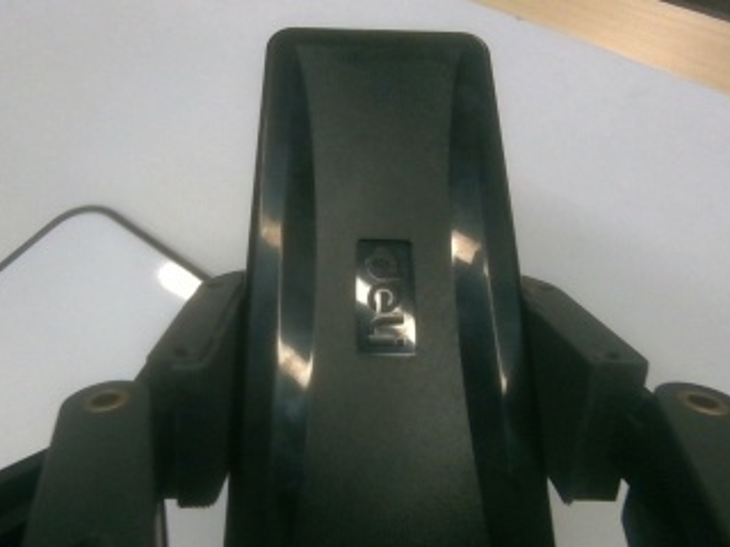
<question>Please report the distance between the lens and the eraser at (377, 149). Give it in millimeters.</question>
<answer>89 millimeters</answer>
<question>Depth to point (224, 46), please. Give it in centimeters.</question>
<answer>27.9 centimeters</answer>
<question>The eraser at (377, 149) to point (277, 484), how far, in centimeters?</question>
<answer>5.8 centimeters</answer>
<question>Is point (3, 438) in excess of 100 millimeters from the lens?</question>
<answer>yep</answer>
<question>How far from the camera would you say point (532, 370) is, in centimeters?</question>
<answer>7.9 centimeters</answer>
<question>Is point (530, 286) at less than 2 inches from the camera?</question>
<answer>nope</answer>
